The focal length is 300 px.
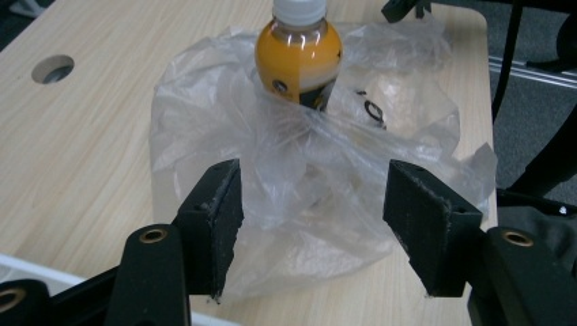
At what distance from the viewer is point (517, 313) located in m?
0.050

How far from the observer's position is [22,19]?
143.6 centimetres

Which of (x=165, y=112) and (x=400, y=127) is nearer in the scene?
(x=165, y=112)

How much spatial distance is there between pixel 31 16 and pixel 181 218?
6.503ft

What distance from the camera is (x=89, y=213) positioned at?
0.273 m

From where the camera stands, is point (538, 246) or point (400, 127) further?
point (400, 127)

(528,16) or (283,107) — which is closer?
(283,107)

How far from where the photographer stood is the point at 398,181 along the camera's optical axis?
3.68 inches

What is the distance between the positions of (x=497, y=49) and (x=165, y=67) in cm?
135.0

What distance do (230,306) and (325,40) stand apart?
0.210 metres

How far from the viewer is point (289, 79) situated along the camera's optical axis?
187 millimetres

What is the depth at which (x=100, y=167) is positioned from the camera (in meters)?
0.295

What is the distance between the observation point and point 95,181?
0.288 m

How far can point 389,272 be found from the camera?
0.246 m

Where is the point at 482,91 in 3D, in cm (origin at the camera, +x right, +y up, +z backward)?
(22.4, 8.3, -33.8)

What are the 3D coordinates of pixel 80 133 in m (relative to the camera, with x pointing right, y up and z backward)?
(-0.223, 0.032, -0.315)

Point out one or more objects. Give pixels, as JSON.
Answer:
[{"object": "crumpled plastic bag", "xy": [306, 169]}]

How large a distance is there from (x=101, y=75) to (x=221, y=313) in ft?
1.013
